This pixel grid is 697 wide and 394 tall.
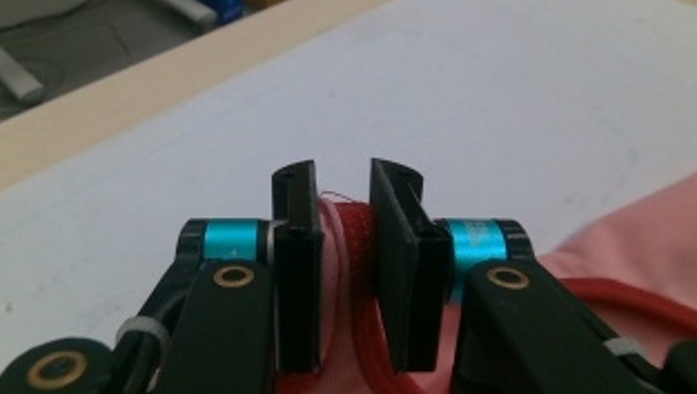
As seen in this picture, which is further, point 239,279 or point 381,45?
point 381,45

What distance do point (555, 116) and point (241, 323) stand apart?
283mm

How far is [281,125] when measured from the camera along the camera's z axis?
0.271 meters

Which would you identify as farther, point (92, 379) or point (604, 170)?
point (604, 170)

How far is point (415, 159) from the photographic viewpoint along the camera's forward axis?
0.866 ft

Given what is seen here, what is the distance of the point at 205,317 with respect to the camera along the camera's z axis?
6.4 cm

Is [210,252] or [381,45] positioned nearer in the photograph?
[210,252]

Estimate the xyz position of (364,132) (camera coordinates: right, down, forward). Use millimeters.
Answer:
(8, -36, 274)

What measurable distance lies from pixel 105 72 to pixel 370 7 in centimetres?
117.2

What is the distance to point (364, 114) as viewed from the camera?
28.4 cm

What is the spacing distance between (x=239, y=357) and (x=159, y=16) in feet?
5.503

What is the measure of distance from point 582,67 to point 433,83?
0.359 ft

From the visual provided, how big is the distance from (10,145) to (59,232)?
8.5 cm

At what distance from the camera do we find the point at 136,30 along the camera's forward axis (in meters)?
1.444

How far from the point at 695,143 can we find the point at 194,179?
28.4 centimetres

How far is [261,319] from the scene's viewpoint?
2.52 inches

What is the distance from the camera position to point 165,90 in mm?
295

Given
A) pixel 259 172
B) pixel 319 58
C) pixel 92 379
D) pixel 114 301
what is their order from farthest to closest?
pixel 319 58
pixel 259 172
pixel 114 301
pixel 92 379

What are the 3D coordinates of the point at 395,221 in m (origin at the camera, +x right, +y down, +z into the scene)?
(0.009, 0.005, 0.094)

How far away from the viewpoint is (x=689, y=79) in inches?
13.53

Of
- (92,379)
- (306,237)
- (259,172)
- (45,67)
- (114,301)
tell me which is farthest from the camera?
(45,67)

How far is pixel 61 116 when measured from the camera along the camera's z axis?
273mm

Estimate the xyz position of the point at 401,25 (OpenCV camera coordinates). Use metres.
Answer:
(0.038, -0.125, 0.357)
